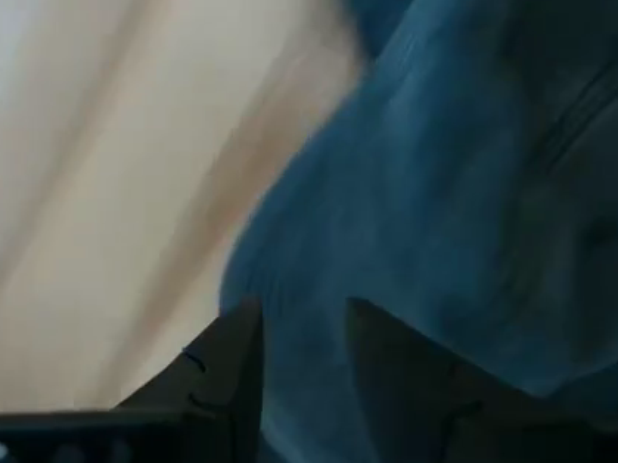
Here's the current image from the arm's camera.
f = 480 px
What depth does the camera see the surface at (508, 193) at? 18.5 cm.
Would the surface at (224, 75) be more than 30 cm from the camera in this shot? No.
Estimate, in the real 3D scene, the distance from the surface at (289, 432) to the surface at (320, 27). 16.0 cm.
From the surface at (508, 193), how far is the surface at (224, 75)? 11.6 cm.
